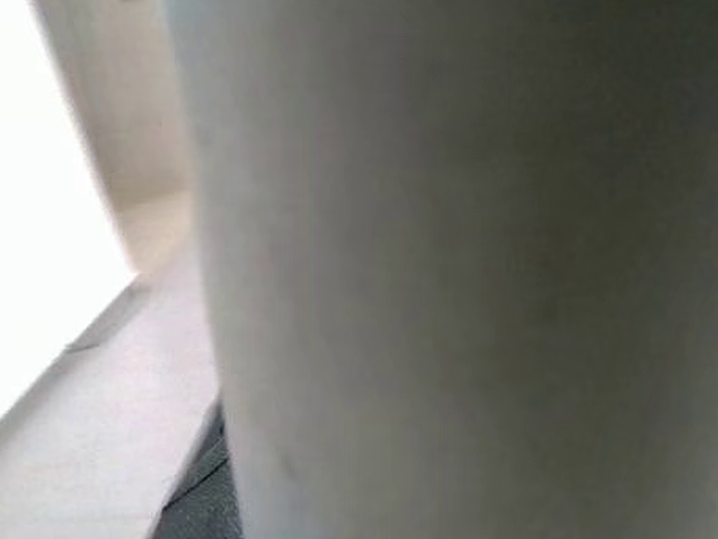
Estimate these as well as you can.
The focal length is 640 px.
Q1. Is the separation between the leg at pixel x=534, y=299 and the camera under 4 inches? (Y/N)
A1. Y

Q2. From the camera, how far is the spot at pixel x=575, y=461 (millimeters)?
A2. around 49 millimeters

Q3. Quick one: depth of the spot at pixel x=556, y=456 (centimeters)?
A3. around 4.8 centimeters

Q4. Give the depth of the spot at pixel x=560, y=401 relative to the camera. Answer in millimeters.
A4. around 45 millimeters

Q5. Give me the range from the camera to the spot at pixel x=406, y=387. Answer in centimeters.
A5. around 4.6 centimeters

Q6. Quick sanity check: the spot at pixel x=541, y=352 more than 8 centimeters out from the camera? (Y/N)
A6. N

